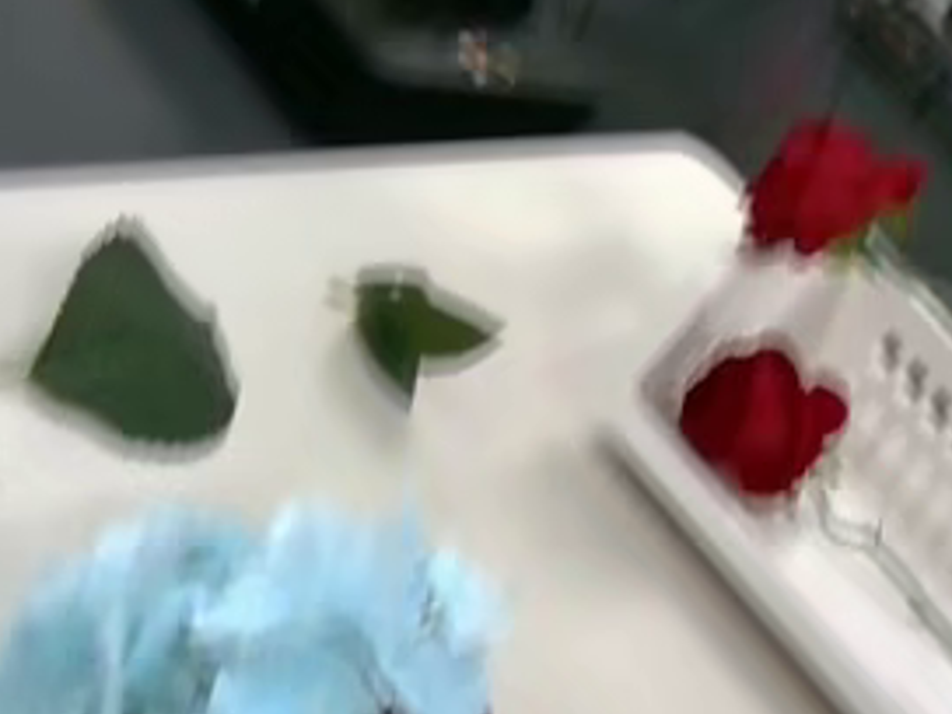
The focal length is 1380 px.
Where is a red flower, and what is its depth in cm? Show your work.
Position in the image: (761, 425)
Edge pixels: (708, 371), (814, 462)
Size in pixels = √((814 - 708)² + (462 - 371)²) = 140 px
Real size ≈ 7.8 cm
Depth = focal length × real size / size in pixels = 1380 × 7.8 / 140 = 76.9 cm
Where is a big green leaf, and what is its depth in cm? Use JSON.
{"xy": [124, 348], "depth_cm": 52.2}
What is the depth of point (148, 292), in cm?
53.5
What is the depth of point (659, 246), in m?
0.95
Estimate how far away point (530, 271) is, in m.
0.81
